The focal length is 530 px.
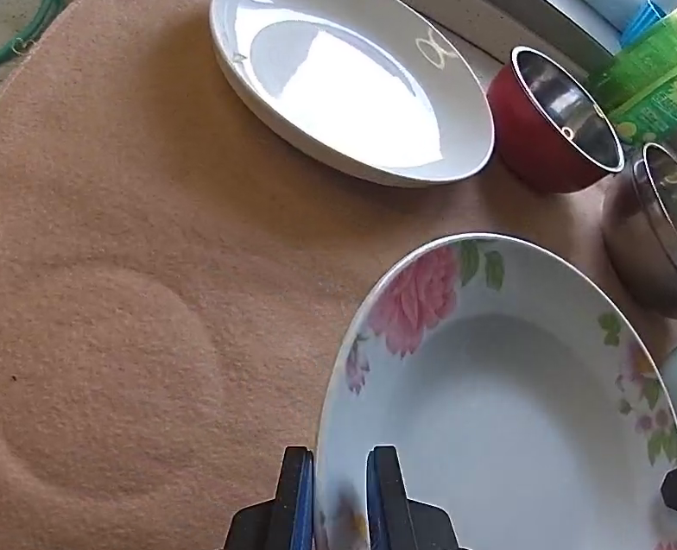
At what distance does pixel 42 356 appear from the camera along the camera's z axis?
0.529 ft

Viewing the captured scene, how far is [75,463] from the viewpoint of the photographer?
5.99 inches

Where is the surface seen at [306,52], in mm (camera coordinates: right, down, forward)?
(-18, -131, 293)

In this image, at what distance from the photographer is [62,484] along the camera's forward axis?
0.147 meters

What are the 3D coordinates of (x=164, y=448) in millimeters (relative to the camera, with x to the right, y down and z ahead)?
(-61, 59, 169)

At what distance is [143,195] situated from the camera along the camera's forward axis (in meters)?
0.204

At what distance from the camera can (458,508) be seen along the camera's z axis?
0.508ft

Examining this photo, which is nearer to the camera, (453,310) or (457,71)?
(453,310)

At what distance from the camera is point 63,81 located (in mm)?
203

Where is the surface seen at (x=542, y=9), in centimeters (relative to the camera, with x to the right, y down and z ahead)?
(20.0, -26.7, 45.3)

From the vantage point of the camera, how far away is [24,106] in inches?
7.40

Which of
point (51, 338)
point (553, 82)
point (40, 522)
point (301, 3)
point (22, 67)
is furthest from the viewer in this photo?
point (553, 82)

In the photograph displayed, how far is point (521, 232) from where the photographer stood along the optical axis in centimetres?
31.8

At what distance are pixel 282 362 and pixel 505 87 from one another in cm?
23.0

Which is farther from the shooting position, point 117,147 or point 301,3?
point 301,3

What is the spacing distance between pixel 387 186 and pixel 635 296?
22.1 centimetres

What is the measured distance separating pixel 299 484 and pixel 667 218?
1.009 feet

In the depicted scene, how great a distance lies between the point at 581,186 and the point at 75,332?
311 millimetres

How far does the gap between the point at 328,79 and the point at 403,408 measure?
0.686 ft

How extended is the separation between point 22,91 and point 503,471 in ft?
0.798

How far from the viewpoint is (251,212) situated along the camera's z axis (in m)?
0.226

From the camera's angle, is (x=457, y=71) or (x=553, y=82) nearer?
(x=457, y=71)

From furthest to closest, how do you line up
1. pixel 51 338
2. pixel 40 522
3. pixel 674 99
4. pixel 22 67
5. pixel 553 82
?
pixel 674 99
pixel 553 82
pixel 22 67
pixel 51 338
pixel 40 522
